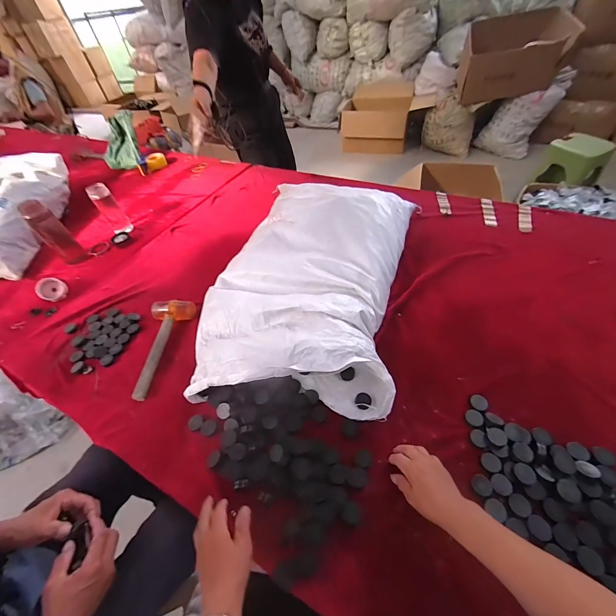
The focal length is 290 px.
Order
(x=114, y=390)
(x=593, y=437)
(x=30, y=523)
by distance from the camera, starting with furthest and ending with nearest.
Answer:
1. (x=114, y=390)
2. (x=593, y=437)
3. (x=30, y=523)

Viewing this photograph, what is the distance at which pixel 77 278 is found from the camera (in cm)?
98.6

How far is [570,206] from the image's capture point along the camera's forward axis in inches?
55.38

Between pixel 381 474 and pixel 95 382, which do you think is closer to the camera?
pixel 381 474

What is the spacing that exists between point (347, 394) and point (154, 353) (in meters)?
0.490

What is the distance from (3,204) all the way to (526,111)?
295.0cm

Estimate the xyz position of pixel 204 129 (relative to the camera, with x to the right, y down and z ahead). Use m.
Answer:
(-0.316, -0.542, 0.873)

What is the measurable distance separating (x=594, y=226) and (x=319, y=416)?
3.588 feet

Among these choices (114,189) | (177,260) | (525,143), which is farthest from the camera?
(525,143)

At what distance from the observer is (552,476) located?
0.489 m

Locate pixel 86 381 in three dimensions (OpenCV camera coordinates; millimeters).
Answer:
(-560, 185, 725)

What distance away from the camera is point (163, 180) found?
142.6 cm

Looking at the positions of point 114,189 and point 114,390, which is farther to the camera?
point 114,189

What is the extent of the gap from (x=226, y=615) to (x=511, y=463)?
1.620ft

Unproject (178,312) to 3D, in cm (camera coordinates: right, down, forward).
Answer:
(-35.9, 1.3, 79.7)

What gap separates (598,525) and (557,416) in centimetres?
20.5

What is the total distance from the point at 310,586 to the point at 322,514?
0.094 meters

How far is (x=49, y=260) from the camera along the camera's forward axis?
3.551 feet

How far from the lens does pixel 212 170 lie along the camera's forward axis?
56.31 inches

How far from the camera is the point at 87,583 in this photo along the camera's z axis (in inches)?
17.54

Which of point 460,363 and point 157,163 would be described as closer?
point 460,363

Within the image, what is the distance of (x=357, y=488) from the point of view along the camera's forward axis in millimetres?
521

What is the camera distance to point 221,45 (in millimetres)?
1123
